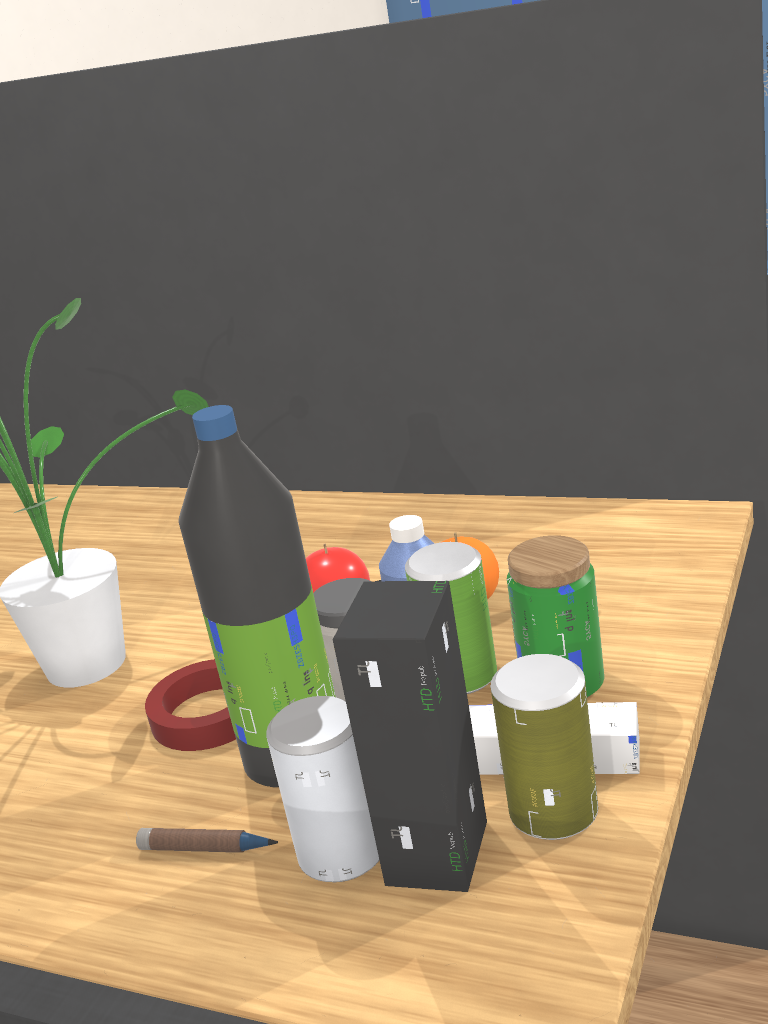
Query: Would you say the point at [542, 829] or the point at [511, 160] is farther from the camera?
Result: the point at [511, 160]
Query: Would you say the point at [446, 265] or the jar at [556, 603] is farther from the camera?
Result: the point at [446, 265]
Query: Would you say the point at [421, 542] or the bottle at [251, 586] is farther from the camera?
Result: the point at [421, 542]
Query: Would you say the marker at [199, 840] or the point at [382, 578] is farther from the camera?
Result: the point at [382, 578]
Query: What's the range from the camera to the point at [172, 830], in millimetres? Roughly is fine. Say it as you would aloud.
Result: nine hundred millimetres
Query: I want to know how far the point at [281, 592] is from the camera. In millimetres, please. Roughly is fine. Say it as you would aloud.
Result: eight hundred eighty-three millimetres
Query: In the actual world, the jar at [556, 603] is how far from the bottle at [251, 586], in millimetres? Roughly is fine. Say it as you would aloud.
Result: two hundred forty-eight millimetres
